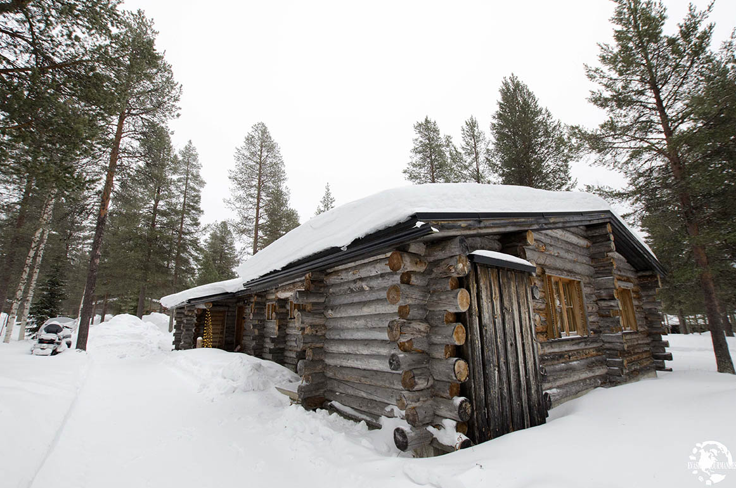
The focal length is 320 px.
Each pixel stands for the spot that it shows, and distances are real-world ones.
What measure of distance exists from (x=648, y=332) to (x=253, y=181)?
74.6ft

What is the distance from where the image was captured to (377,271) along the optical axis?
19.3ft

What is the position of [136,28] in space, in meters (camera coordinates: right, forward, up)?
(-9.75, 13.62, 9.07)

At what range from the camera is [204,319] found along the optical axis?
53.1 feet

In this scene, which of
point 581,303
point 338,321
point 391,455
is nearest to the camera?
point 391,455

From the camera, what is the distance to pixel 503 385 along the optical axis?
512 cm

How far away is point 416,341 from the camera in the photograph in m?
5.01

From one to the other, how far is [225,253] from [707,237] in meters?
31.2

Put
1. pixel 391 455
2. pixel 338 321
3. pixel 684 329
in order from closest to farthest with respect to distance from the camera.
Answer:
pixel 391 455 < pixel 338 321 < pixel 684 329

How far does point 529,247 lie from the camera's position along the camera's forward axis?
6.62 meters

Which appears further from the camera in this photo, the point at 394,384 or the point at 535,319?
the point at 535,319

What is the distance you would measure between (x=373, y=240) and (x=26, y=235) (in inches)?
862

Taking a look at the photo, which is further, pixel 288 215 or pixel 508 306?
pixel 288 215

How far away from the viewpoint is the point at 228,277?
2858cm

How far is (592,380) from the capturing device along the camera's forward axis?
25.4 ft

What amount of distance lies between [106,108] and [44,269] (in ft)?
93.7

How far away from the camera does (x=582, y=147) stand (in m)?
13.0

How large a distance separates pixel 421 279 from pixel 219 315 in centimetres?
1343

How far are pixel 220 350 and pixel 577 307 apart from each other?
485 inches

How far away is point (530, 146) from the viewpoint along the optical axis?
19.1 meters

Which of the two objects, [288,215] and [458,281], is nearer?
[458,281]

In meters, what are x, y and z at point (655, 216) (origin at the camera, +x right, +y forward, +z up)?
(10.40, 11.66, 1.00)

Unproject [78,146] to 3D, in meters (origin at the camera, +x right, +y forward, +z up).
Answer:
(-5.31, 5.95, 1.79)
